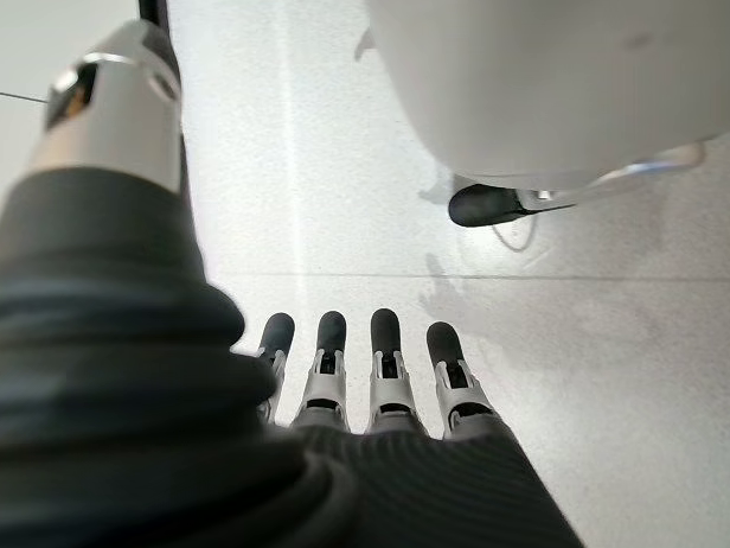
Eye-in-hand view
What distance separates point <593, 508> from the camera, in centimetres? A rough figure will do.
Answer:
65 centimetres
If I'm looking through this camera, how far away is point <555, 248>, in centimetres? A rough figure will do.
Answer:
60 centimetres
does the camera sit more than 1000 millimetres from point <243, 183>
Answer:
no
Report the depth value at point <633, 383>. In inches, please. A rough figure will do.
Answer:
24 inches
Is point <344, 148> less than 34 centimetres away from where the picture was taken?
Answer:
no
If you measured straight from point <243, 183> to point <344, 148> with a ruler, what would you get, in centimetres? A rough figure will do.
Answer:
21 centimetres
